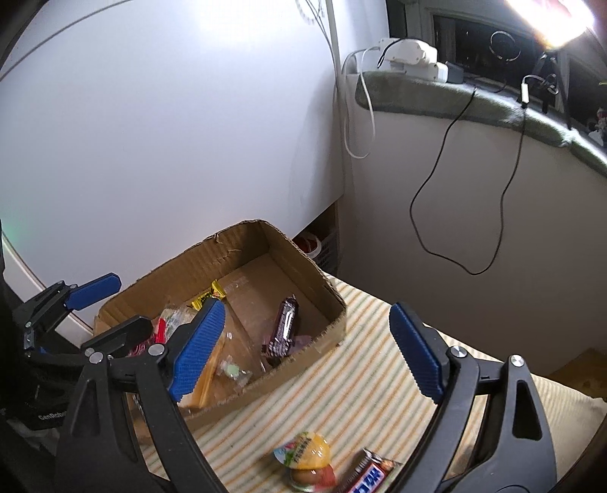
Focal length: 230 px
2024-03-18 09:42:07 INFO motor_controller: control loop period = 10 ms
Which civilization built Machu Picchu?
Machu Picchu was built by the Inca civilization.

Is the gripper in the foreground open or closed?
The gripper in the foreground is open.

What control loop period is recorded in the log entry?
10 ms

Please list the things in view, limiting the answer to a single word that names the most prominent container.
Box

I want to know how far the striped cloth located at (x=353, y=376) is from the camera.
19 cm

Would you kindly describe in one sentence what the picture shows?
The picture shows a black gripper with blue pads above a striped surface, on which an open cardboard box of wrapped items stands near a pale wall, with further wrapped items lying outside it.

